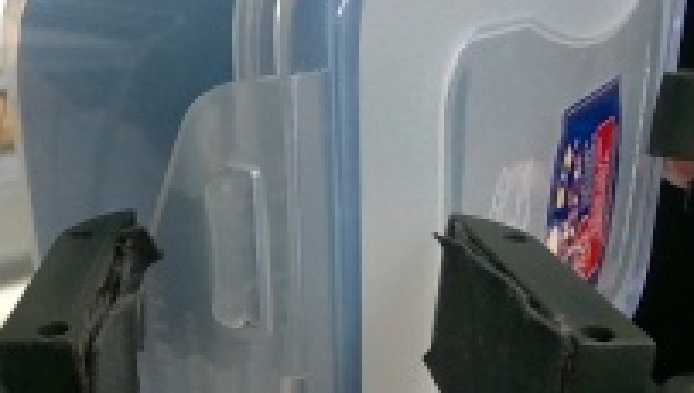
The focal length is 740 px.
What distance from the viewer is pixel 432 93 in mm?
114

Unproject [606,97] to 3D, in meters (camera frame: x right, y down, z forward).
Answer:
(0.069, -0.026, 0.218)

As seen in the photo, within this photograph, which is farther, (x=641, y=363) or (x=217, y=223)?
(x=217, y=223)

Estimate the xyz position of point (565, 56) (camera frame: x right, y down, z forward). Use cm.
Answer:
(5.0, -3.2, 18.7)

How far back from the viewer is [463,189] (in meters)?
0.135

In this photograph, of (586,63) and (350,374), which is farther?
(586,63)

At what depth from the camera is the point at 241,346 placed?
9.9 centimetres

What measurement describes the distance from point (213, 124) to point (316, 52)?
16 millimetres

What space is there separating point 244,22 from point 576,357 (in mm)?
52

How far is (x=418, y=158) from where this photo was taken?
11.2cm

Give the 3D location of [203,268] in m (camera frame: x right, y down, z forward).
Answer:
(-0.020, 0.010, 0.099)

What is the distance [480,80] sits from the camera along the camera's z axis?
138 mm

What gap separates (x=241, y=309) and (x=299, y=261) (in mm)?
11

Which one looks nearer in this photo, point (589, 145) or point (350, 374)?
point (350, 374)

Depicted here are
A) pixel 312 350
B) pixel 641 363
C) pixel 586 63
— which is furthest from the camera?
pixel 586 63

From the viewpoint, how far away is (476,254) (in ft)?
0.319

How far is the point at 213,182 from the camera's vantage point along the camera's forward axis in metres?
0.096

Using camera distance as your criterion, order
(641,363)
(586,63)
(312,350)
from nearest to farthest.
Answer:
(641,363) → (312,350) → (586,63)

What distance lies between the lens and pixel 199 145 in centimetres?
9.6

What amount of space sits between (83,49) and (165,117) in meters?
0.021

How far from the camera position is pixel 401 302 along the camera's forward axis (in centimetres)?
10.8

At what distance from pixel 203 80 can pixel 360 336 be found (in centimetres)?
4.0
